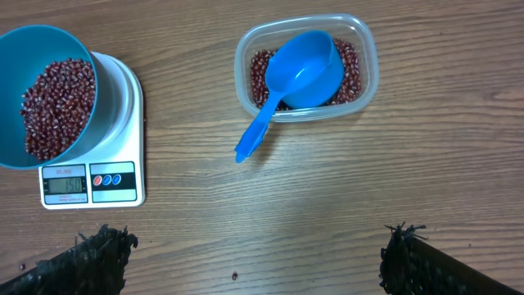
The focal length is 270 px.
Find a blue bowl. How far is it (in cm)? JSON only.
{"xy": [35, 45], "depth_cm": 33.0}
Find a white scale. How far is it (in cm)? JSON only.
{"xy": [97, 180], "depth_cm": 37.0}
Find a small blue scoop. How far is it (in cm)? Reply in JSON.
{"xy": [304, 72], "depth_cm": 34.8}
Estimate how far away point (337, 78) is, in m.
0.288
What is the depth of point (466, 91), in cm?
34.5
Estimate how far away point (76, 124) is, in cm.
34.7
